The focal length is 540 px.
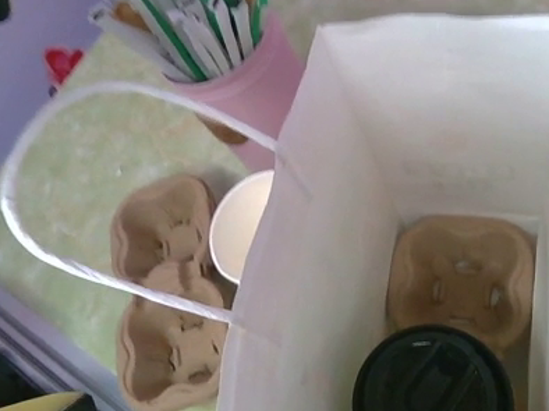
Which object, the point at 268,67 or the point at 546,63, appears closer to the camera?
the point at 546,63

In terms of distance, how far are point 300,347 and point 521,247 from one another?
21.3 cm

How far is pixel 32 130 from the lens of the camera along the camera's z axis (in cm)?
72.4

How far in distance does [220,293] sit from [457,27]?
314 millimetres

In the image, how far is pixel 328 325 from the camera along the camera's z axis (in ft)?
0.981

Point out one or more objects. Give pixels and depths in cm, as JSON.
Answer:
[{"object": "pulp cup carrier", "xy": [463, 269], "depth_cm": 42.9}, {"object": "white paper bag", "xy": [432, 131], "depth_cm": 30.7}]

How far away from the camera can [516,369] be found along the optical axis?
36.7 centimetres

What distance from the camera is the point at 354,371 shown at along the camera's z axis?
350mm

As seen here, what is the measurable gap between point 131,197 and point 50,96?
0.372 m

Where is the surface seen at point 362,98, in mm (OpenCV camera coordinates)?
(48, -58, 288)

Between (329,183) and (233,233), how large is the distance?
14.5 cm

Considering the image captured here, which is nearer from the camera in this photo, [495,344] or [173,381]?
[495,344]

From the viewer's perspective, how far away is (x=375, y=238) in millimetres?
372

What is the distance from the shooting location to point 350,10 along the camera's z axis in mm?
617

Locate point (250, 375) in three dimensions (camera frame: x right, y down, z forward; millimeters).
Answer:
(-9, 66, 215)

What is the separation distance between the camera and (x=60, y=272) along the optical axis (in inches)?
24.43

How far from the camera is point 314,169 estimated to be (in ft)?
0.866
